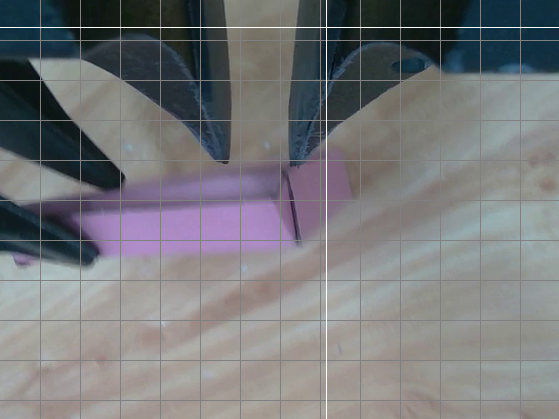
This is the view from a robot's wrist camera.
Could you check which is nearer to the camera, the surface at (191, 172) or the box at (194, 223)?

That's the box at (194, 223).

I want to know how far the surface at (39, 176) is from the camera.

It's 10.9 inches away.

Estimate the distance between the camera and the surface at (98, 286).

The camera is 11.2 inches from the surface at (98, 286).

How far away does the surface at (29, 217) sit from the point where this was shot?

The depth is 5.5 inches.

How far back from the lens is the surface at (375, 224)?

The surface at (375, 224) sits about 8.5 inches away.

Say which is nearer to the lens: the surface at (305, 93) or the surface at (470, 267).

It looks like the surface at (305, 93) is nearer.

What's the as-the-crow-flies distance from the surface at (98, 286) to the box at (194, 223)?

Somewhere around 6.5 inches.

